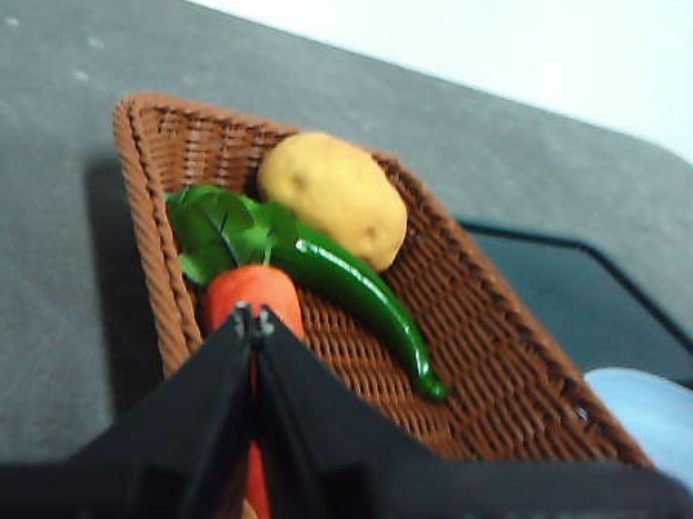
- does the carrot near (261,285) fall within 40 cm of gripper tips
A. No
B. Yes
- B
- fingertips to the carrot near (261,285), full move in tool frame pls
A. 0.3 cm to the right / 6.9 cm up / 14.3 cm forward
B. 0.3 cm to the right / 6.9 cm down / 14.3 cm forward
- B
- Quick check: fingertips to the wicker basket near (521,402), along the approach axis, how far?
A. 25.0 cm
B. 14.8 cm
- B
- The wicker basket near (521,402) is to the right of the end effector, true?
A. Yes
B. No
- A
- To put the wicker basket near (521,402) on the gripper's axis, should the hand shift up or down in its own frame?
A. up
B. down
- B
